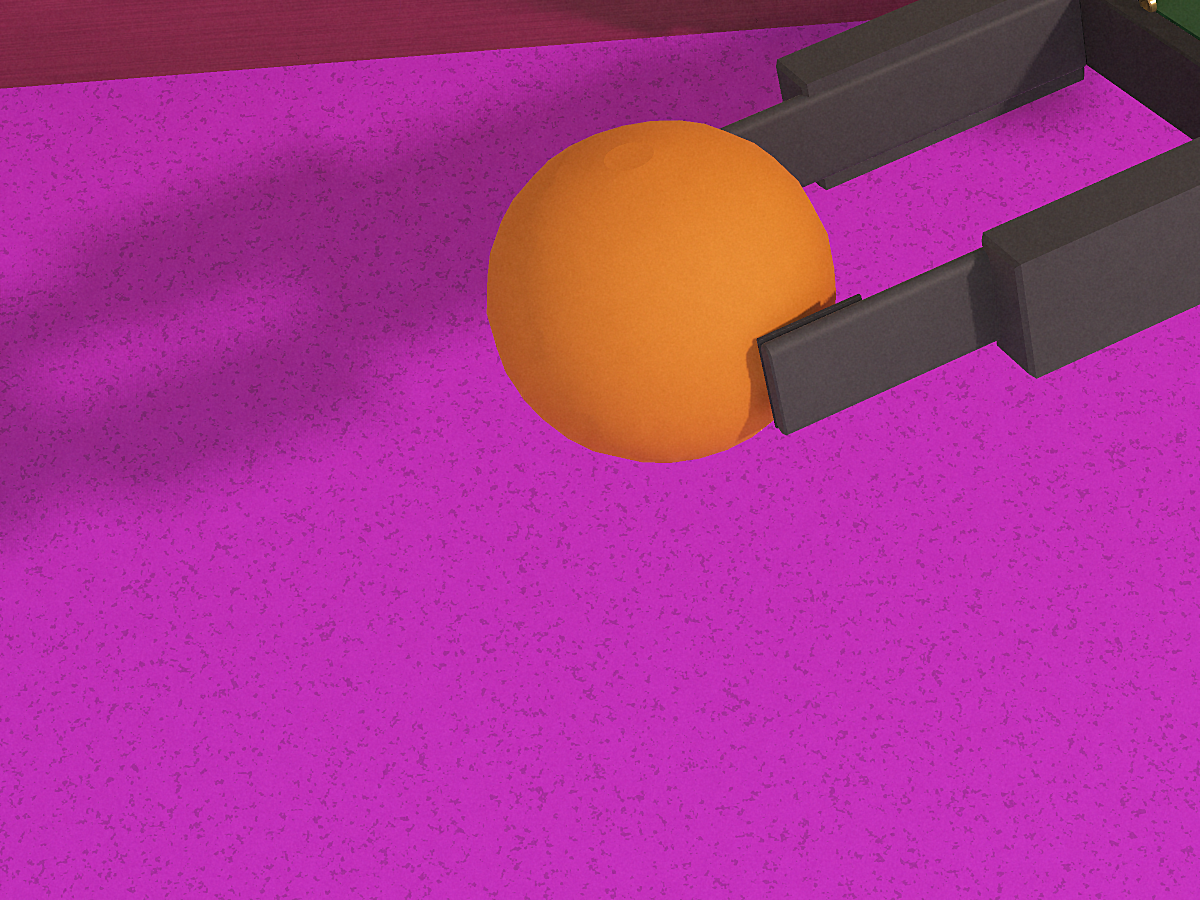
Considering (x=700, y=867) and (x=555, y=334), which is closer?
(x=555, y=334)

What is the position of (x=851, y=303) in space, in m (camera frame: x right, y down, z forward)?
(0.049, -0.028, 0.516)

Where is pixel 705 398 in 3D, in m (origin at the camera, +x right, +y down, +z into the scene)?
(0.020, -0.010, 0.516)

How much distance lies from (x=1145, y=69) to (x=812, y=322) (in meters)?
0.12

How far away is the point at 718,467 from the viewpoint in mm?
806

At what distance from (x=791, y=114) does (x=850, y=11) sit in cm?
31.8

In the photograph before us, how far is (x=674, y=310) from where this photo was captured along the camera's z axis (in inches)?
19.98

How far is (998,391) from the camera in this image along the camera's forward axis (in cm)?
81.9

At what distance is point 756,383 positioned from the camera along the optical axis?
518mm

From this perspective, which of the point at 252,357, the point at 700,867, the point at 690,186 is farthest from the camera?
the point at 252,357

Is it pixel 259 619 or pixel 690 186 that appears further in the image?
pixel 259 619

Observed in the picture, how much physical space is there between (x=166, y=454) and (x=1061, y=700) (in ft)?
0.91

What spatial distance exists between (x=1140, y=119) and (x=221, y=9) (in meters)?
0.30

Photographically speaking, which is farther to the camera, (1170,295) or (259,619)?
(259,619)

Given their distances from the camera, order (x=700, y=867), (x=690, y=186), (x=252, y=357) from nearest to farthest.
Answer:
(x=690, y=186), (x=700, y=867), (x=252, y=357)

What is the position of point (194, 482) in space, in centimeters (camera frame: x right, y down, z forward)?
(-12.2, 1.0, 80.5)

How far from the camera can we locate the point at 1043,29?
0.59 meters

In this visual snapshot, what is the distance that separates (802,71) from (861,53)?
1.4cm

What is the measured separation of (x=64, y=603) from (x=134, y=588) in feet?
0.07

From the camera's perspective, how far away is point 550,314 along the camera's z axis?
0.52 m

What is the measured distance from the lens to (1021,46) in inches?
23.39

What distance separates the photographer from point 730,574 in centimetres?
78.9

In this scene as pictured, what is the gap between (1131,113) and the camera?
871 mm
